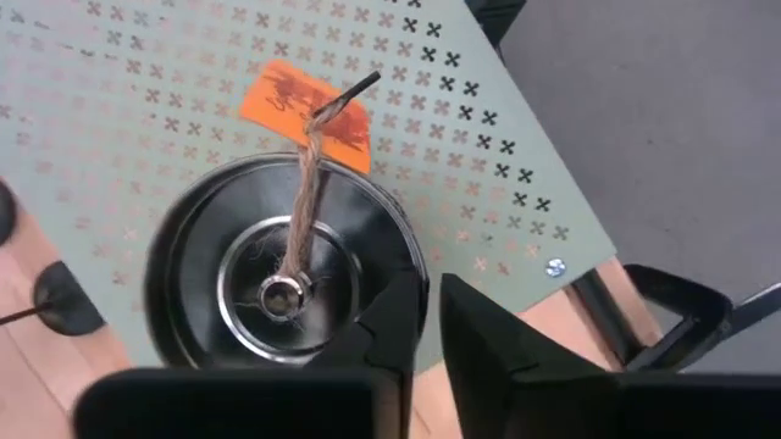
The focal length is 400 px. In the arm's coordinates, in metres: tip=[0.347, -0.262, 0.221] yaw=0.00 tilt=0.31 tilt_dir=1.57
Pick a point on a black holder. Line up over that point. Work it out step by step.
Black holder: at (64, 309)
Spot straight below the gripper: (414, 255)
Error right in the picture ≈ -0.290 m
Error up in the picture ≈ -0.067 m
Picture right, in the arm's axes = (cos(yaw), sin(yaw)) = (cos(0.00), sin(0.00)) = (1.000, 0.000)
Picture up, in the arm's axes = (-sin(yaw), cos(yaw)) = (0.000, 1.000)
Move = error right × picture right + error up × picture up = -0.290 × (1.000, 0.000) + (-0.067) × (0.000, 1.000) = (-0.290, -0.067) m
New position = tip + move = (0.347, -0.262) + (-0.290, -0.067) = (0.057, -0.329) m
Length of the move = √((-0.290)² + (-0.067)²) = 0.298 m
Lined up before the move (within 0.02 m)? 0.298 ≥ 0.02, so no
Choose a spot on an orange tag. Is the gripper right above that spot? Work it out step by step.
Orange tag: at (286, 95)
Spot straight below the gripper: (414, 255)
Error right in the picture ≈ -0.059 m
Error up in the picture ≈ 0.073 m
Picture right, in the arm's axes = (cos(yaw), sin(yaw)) = (cos(0.00), sin(0.00)) = (1.000, 0.000)
Picture up, in the arm's axes = (-sin(yaw), cos(yaw)) = (0.000, 1.000)
Move = error right × picture right + error up × picture up = -0.059 × (1.000, 0.000) + 0.073 × (0.000, 1.000) = (-0.059, 0.073) m
New position = tip + move = (0.347, -0.262) + (-0.059, 0.073) = (0.288, -0.189) m
Length of the move = √((-0.059)² + 0.073²) = 0.094 m
Lined up (within 0.02 m)? 0.094 ≥ 0.02, so no
